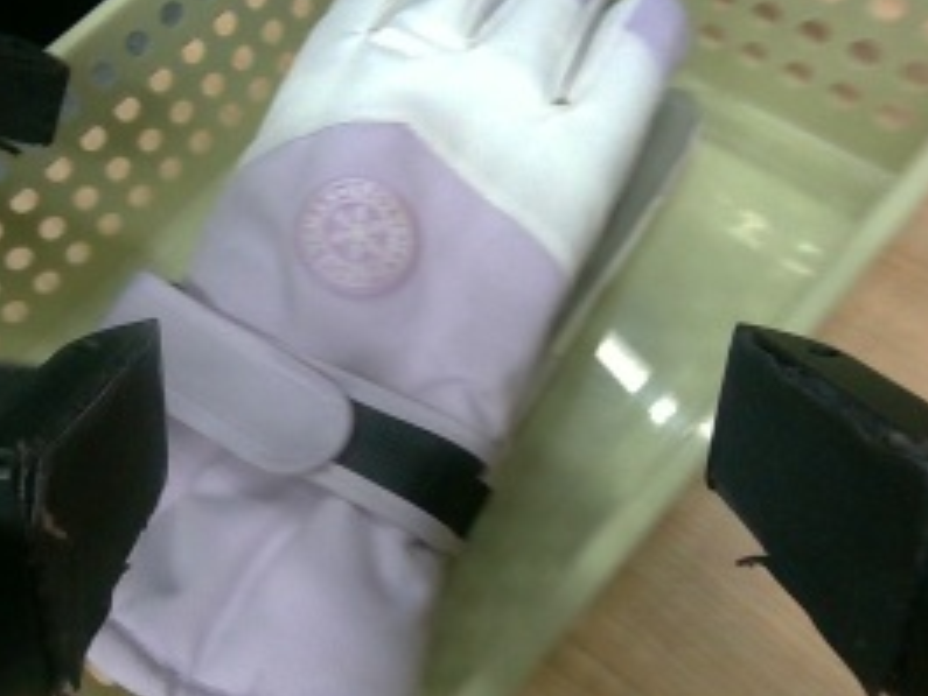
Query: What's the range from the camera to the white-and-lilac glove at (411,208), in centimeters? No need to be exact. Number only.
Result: 19
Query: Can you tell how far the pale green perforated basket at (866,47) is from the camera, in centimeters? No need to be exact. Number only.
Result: 21
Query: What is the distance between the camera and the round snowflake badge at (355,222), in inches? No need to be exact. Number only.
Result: 7
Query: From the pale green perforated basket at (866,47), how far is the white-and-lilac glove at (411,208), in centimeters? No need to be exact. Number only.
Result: 14
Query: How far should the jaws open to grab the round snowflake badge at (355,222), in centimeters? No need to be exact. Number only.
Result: 3
